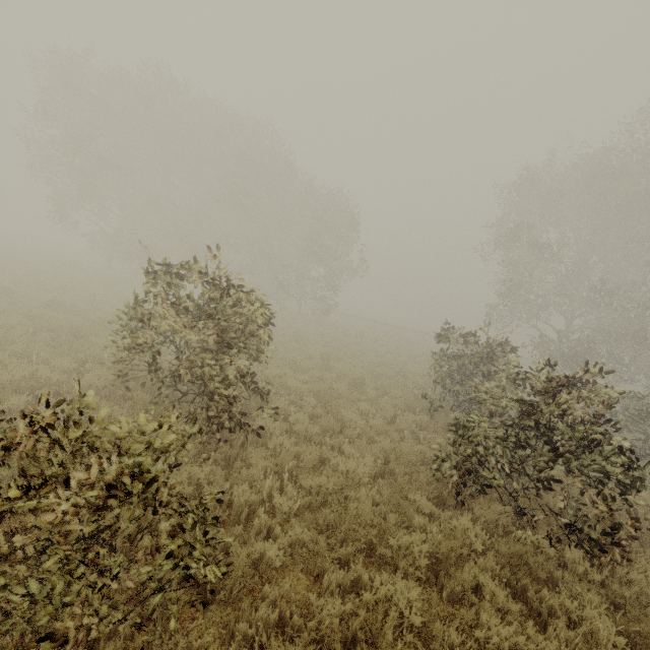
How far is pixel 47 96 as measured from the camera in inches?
916

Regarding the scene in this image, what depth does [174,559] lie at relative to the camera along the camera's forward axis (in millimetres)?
2459

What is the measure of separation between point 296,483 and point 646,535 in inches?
289

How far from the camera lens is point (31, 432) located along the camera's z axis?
208 cm

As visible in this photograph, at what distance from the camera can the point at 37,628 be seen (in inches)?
114

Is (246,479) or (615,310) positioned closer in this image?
(246,479)

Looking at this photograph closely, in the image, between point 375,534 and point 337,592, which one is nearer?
point 337,592

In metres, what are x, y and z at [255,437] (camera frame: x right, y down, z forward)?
(-1.46, 2.35, 6.81)

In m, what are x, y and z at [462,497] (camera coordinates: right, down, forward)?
(2.85, 3.57, 6.73)

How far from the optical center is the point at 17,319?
33.7 feet

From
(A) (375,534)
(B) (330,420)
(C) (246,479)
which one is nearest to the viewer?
(A) (375,534)

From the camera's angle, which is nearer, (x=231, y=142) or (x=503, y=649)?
(x=503, y=649)

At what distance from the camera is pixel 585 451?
215 inches

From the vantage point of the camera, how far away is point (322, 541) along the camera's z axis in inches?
171

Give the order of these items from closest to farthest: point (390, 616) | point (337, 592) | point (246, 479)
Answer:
point (390, 616), point (337, 592), point (246, 479)

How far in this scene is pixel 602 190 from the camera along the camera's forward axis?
785 inches

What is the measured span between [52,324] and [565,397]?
14208 mm

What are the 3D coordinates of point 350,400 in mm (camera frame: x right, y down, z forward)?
(893, 2608, 11203)

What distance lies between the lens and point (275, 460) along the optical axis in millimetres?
6449

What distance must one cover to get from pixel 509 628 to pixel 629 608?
2.61m

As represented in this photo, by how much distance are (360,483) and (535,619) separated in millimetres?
3002

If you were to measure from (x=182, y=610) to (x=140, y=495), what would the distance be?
212cm

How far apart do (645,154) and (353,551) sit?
26520 mm
